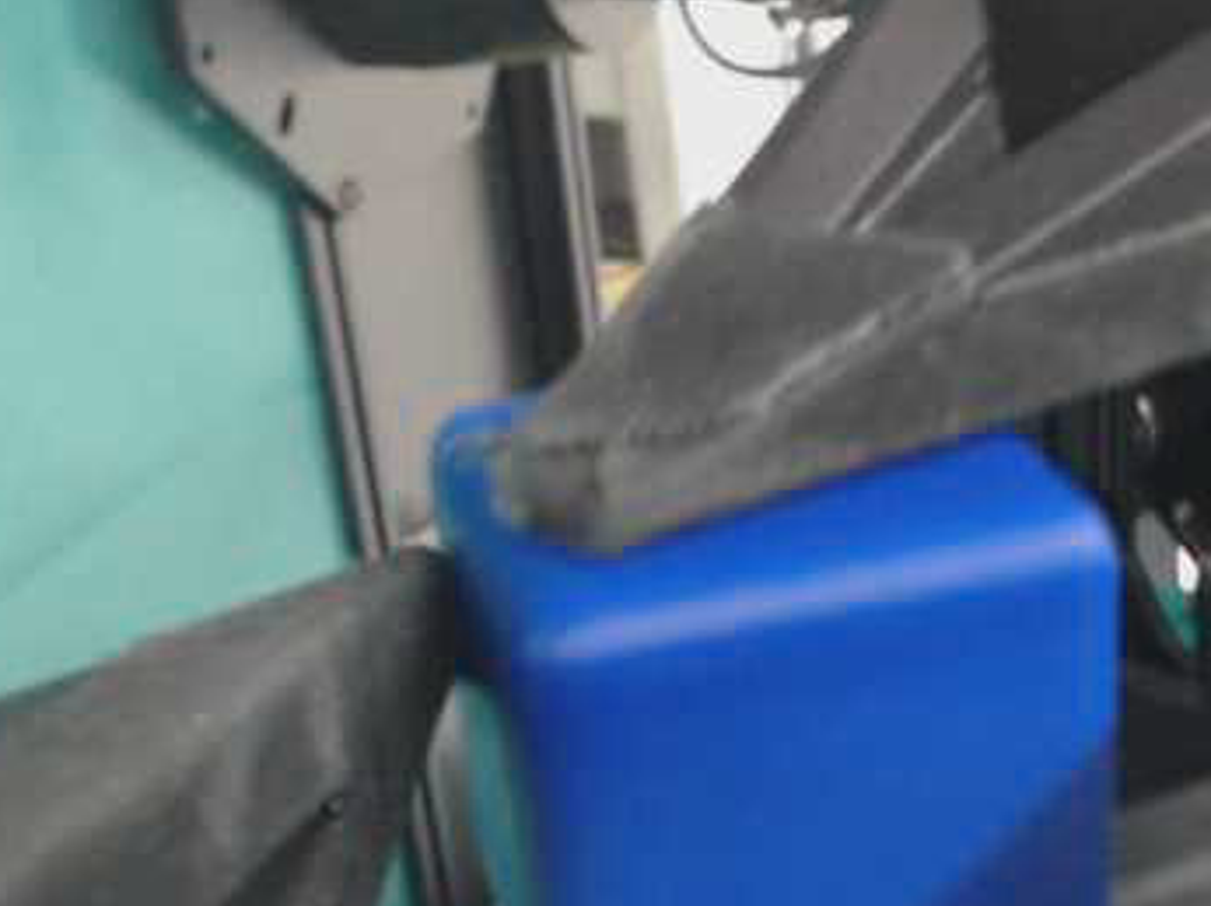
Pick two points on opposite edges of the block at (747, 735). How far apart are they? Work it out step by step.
Physical span ~ 4.1 cm
Edges: (509, 772), (1118, 679)
Span in pixels = sqrt((1118 - 509)**2 + (772 - 679)**2) = 616 px
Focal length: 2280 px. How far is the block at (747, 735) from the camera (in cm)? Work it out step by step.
Distance from the camera = focal length * physical span / span in pixels = 2280 * 4.1 / 616 = 15.2 cm
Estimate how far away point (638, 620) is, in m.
0.139
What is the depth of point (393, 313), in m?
0.665
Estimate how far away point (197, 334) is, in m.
0.582
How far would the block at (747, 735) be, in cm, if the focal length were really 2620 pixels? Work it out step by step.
Distance from the camera = focal length * physical span / span in pixels = 2620 * 4.1 / 616 = 17.4 cm
